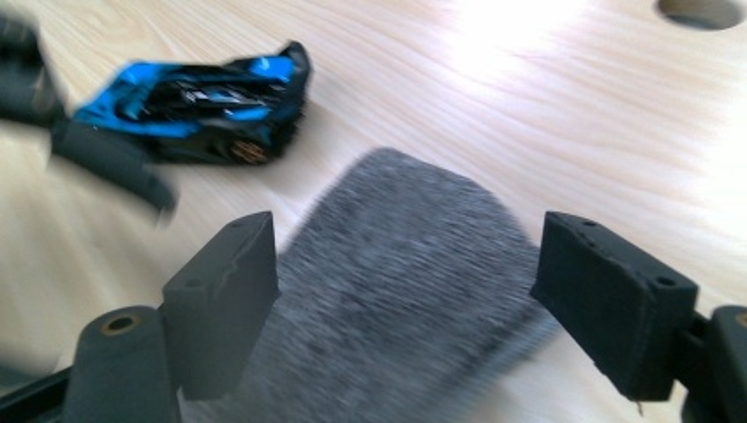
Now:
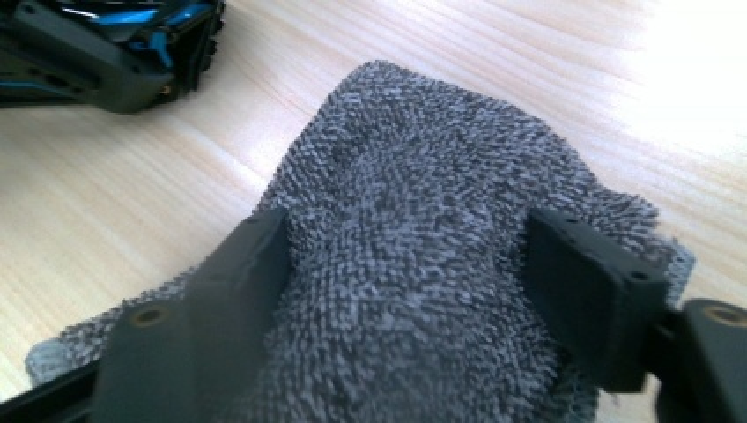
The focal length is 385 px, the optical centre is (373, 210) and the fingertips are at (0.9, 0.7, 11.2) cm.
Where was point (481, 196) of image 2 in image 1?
[435, 232]
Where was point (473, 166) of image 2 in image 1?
[432, 216]
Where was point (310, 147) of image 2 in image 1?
[332, 201]
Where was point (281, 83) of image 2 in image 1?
[326, 159]
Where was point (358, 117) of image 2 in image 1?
[364, 184]
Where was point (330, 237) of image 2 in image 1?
[330, 256]
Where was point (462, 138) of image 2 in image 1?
[430, 200]
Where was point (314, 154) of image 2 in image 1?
[334, 206]
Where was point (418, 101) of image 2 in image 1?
[406, 175]
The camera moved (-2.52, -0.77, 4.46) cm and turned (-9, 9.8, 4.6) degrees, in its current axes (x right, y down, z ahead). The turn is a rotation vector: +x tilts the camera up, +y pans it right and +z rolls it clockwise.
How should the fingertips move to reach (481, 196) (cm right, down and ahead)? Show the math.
Same point in image 1: (435, 232)
Lens distortion: small
Corrected for the turn = (435, 232) rotated by (9, -9.8, -4.6) degrees = (368, 169)
Parallax in x = 368 − 481 = -113 px
Pixels from centre = 368 − 373 = -5 px
Depth = (focal length × move right − pixels from centre × move ahead) ÷ parallax = (385 × (-2.52) − (-5) × 4.46) ÷ (-113) = (-970.2 − (-22.3)) ÷ (-113) = -947.9 ÷ (-113) = 8.4 cm
Right of the camera = (x − centre x) × depth ÷ focal length = (481 − 373) × 8.4 ÷ 385 = 2.4 cm
Down from the camera = (y − centre y) × depth ÷ focal length = (196 − 210) × 8.4 ÷ 385 = -0.3 cm
From the fingertips = (right, down, depth) − fingertips = (2.4, -0.3, 8.4) − (0.9, 0.7, 11.2) = (1.5, -1.0, -2.8) cm
Between the fingers? no
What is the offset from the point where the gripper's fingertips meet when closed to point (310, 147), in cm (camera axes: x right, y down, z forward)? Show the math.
Same point in image 1: (332, 201)
Lens distortion: small
Corrected for the turn = (332, 201) rotated by (9, -9.8, -4.6) degrees = (259, 145)
Parallax in x = 259 − 310 = -51 px
Pixels from centre = 259 − 373 = -114 px
Depth = (focal length × move right − pixels from centre × move ahead) ÷ parallax = (385 × (-2.52) − (-114) × 4.46) ÷ (-51) = (-970.2 − (-508.44)) ÷ (-51) = -461.76 ÷ (-51) = 9.1 cm
Right of the camera = (x − centre x) × depth ÷ focal length = (310 − 373) × 9.1 ÷ 385 = -1.5 cm
Down from the camera = (y − centre y) × depth ÷ focal length = (147 − 210) × 9.1 ÷ 385 = -1.5 cm
From the fingertips = (right, down, depth) − fingertips = (-1.5, -1.5, 9.1) − (0.9, 0.7, 11.2) = (-2.4, -2.2, -2.1) cm
Between the fingers? no
